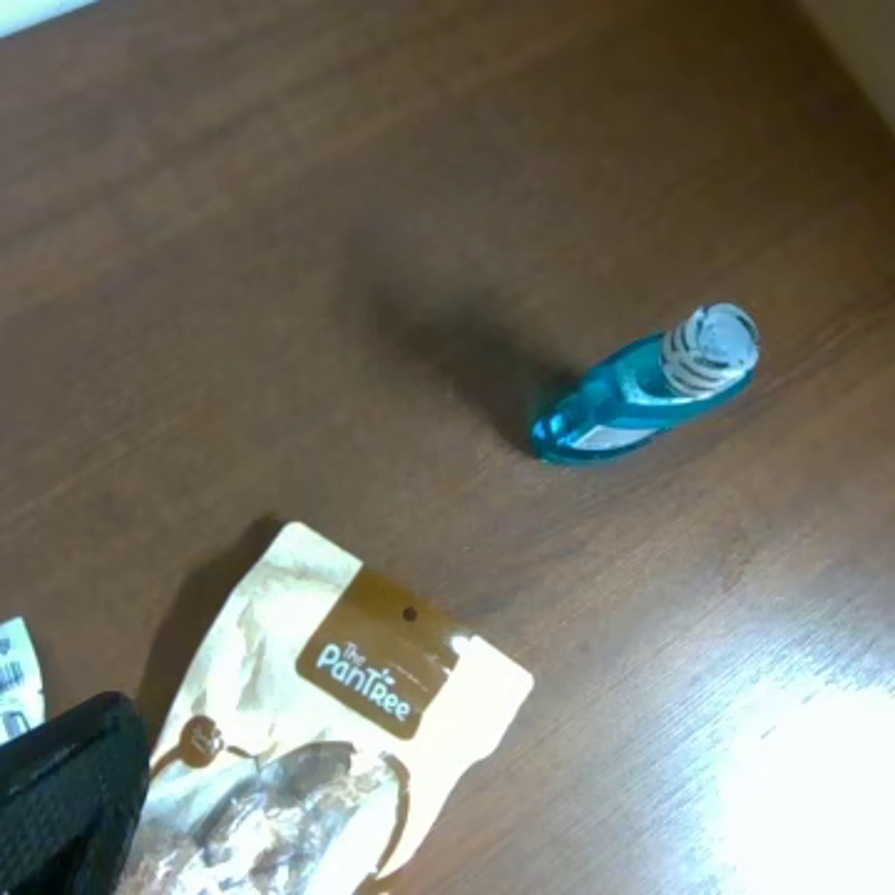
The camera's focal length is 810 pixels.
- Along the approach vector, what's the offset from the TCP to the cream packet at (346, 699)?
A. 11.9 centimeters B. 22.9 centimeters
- B.
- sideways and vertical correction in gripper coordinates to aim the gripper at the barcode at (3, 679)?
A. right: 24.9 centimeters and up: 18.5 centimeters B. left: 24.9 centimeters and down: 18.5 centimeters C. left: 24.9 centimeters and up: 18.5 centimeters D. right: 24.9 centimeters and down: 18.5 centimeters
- B.
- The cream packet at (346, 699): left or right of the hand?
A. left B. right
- A.
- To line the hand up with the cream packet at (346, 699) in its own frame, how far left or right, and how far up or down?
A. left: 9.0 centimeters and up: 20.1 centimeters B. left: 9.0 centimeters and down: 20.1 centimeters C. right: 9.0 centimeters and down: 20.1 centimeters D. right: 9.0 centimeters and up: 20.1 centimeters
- B.
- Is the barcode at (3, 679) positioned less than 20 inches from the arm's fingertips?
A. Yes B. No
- A.
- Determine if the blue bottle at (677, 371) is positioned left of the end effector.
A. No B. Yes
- A.
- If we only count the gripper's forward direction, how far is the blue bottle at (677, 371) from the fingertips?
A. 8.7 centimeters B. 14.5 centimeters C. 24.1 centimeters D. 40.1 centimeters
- C.
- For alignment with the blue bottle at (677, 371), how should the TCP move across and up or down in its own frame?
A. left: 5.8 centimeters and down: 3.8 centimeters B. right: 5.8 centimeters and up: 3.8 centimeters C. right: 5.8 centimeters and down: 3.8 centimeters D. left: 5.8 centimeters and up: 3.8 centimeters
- C.
